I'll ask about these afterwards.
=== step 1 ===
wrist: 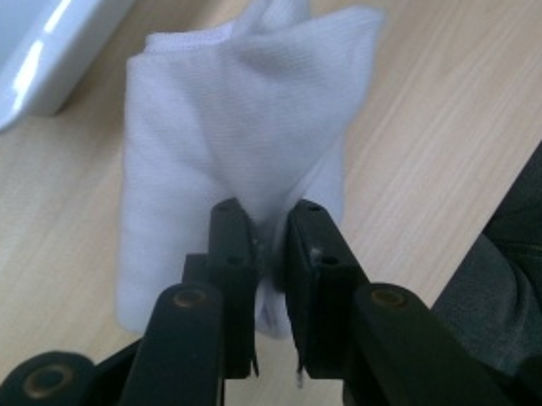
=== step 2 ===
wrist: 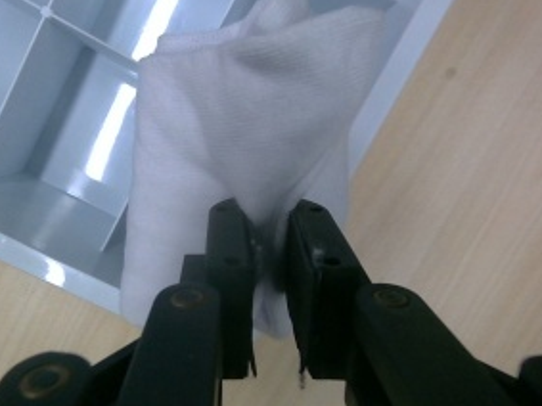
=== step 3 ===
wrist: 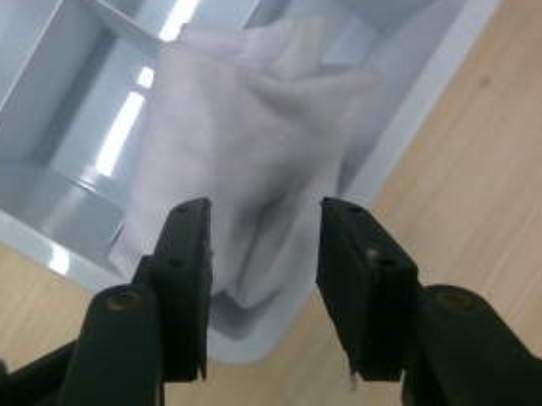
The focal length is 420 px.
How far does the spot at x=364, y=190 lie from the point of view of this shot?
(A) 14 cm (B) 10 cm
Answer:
A
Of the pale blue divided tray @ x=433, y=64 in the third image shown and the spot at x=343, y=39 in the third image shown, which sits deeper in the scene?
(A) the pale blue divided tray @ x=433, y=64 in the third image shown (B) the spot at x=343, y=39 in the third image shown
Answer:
B
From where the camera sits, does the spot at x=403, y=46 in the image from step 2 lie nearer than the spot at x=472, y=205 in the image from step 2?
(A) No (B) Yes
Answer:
B
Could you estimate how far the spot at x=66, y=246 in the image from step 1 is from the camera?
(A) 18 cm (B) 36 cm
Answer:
A
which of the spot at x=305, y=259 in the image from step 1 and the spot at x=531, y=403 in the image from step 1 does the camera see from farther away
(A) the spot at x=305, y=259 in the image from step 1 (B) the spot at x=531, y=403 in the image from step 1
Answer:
A
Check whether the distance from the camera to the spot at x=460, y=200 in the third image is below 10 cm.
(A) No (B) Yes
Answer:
A
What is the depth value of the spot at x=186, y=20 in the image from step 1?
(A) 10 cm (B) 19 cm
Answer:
B
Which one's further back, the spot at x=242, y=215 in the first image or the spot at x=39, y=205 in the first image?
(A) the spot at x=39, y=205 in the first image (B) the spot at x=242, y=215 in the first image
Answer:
A
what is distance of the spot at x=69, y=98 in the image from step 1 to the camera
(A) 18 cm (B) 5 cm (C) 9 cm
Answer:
A
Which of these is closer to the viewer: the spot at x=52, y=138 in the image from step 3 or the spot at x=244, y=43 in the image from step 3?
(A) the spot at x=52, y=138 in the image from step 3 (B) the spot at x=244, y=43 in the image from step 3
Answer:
B
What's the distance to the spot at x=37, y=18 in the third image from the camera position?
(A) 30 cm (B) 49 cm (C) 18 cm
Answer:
C
